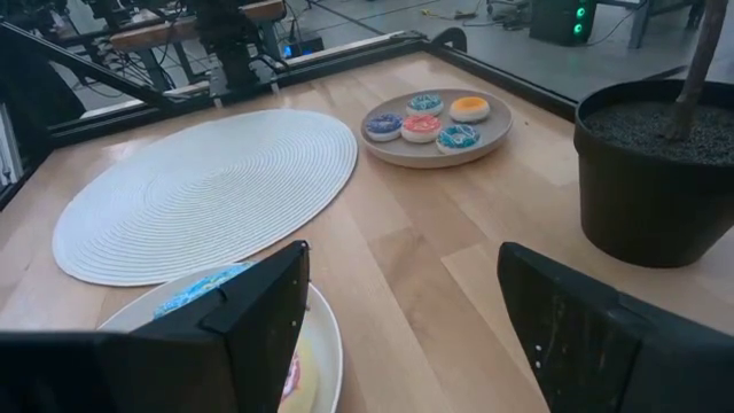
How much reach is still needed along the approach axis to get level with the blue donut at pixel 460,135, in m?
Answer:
approximately 0.329m
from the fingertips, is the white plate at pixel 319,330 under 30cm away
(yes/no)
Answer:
yes
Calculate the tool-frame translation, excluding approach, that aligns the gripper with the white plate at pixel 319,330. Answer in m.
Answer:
0.042m left and 0.108m down
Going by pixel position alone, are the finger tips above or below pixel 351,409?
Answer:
above
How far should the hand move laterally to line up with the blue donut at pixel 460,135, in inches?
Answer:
3.8in right
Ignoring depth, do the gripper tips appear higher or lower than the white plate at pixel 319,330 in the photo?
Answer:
higher
